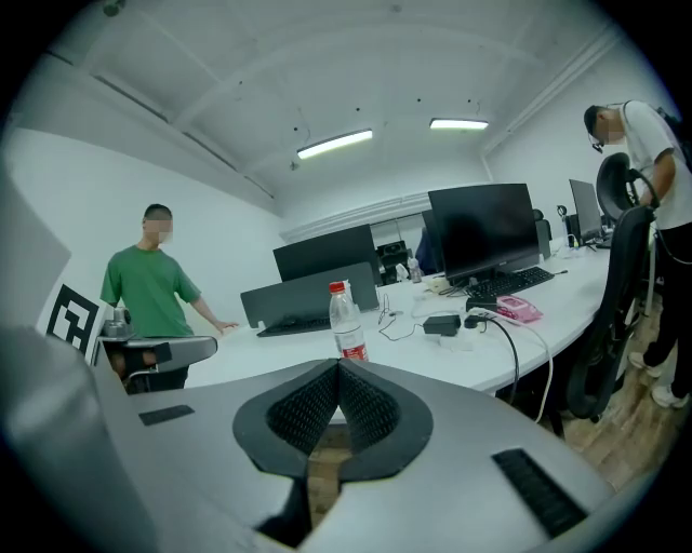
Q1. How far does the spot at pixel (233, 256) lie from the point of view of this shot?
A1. approx. 1.94 m

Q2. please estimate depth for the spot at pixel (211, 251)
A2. approx. 1.62 m

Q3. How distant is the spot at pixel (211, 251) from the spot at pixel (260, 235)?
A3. approx. 1.07 m

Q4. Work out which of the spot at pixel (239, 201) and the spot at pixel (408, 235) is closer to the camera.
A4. the spot at pixel (239, 201)

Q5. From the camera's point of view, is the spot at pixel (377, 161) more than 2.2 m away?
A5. yes

